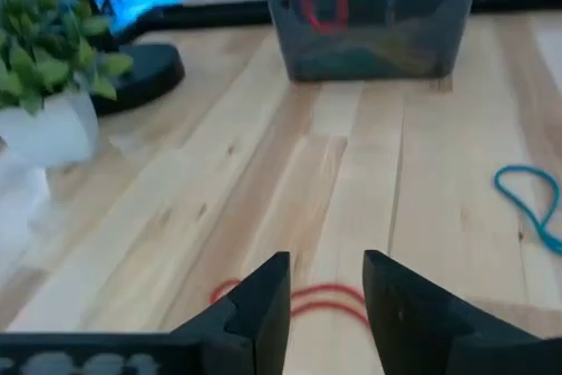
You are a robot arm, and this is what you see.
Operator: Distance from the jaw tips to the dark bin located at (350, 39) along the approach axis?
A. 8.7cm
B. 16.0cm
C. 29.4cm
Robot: C
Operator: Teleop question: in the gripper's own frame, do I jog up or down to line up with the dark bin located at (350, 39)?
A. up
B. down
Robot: A
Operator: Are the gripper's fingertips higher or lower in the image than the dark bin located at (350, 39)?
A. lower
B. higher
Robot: A
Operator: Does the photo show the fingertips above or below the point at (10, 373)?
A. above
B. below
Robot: A
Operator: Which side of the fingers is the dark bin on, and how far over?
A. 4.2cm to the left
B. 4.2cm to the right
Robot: B
